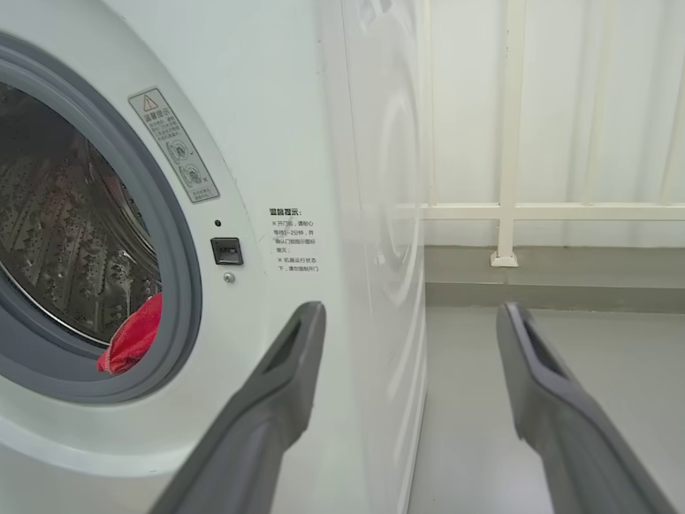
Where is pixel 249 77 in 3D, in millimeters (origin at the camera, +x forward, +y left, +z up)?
(258, 54, 106)

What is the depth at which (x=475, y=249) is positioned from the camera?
3.899 ft

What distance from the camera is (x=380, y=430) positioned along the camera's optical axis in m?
0.405

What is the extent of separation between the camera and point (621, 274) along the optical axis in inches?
39.09

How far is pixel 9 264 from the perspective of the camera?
0.533 metres

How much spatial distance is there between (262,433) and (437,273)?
3.455 ft

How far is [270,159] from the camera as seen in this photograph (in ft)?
0.907

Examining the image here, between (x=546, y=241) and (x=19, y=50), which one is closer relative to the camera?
(x=19, y=50)

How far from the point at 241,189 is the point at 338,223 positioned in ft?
0.221

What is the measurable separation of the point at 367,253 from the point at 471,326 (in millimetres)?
693

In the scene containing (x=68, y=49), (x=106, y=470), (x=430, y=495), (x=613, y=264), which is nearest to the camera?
(x=68, y=49)

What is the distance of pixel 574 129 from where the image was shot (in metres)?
0.979

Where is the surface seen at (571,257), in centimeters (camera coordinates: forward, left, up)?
(110.6, -62.1, -0.1)

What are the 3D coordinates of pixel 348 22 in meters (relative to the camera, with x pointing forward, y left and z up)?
(0.274, -0.004, 0.152)

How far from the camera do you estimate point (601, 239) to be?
3.622ft

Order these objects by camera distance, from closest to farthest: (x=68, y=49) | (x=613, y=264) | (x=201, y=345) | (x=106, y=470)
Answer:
(x=68, y=49) < (x=201, y=345) < (x=106, y=470) < (x=613, y=264)

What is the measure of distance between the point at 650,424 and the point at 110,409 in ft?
2.581

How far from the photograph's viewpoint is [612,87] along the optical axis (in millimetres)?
920

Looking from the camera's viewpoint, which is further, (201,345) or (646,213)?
(646,213)

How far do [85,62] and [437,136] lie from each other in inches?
34.42

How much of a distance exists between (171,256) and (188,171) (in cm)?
7.2

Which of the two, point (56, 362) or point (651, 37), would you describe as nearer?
point (56, 362)

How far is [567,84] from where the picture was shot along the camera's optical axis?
3.100ft
